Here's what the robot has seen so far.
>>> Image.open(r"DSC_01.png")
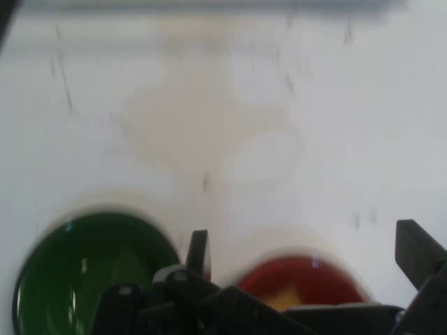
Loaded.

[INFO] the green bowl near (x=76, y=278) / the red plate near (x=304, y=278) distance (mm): 231
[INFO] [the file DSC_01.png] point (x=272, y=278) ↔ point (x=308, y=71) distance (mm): 256
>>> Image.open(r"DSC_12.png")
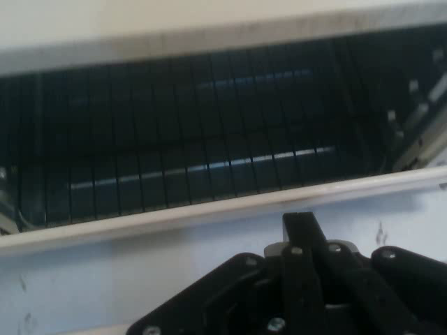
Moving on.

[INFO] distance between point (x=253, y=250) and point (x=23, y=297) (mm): 224
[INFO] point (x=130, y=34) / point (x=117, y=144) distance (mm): 298
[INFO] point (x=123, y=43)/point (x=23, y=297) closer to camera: point (x=123, y=43)
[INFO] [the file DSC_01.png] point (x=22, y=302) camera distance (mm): 412
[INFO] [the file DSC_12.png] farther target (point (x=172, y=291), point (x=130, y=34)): point (x=172, y=291)
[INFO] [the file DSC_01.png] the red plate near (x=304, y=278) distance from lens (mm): 437
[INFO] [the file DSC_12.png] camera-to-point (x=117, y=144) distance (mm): 459
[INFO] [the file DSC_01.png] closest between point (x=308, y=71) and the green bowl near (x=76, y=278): green bowl near (x=76, y=278)
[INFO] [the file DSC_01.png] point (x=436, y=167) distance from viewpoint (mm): 489
